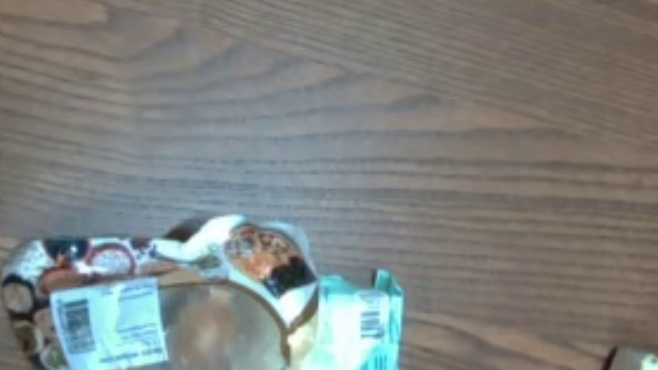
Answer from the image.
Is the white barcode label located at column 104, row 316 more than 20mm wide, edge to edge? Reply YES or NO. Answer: YES
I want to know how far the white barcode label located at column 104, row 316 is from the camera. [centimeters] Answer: 33.8cm
